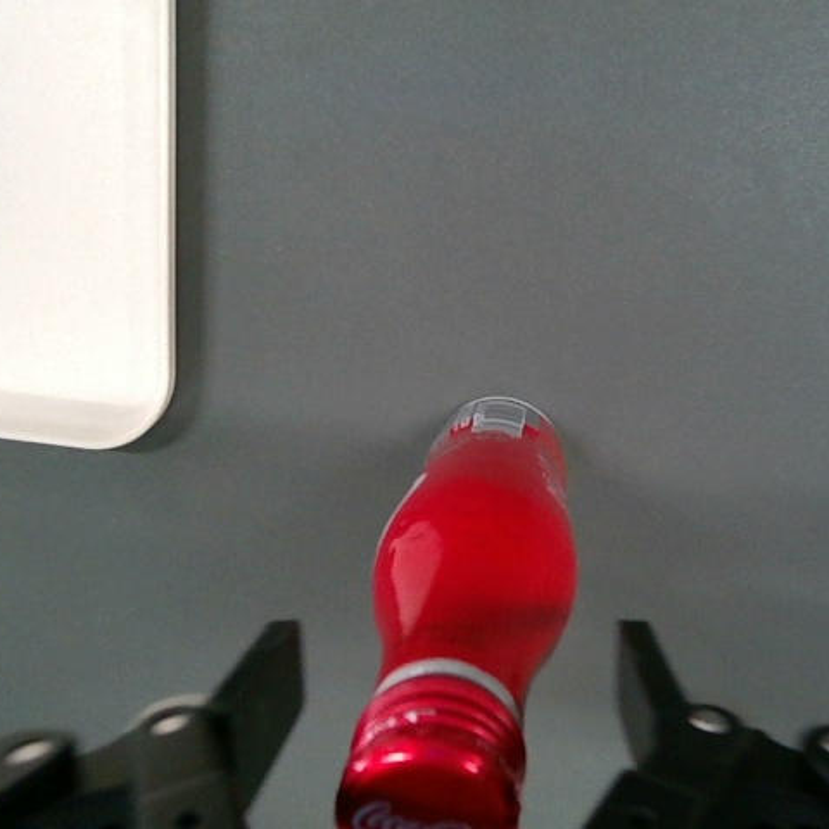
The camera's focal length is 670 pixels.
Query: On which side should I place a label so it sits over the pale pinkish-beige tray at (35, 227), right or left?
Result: left
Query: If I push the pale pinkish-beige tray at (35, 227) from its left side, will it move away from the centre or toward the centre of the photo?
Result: toward the centre
